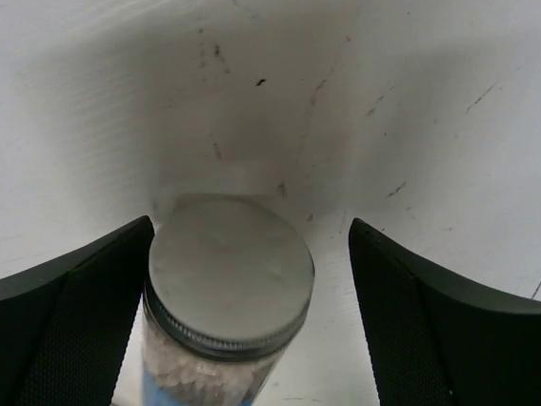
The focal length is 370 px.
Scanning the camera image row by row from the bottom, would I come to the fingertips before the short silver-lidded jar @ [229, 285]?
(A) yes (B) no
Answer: B
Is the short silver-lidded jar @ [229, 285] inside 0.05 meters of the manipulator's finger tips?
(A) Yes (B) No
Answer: A
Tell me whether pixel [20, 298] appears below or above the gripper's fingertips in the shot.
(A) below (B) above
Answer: A
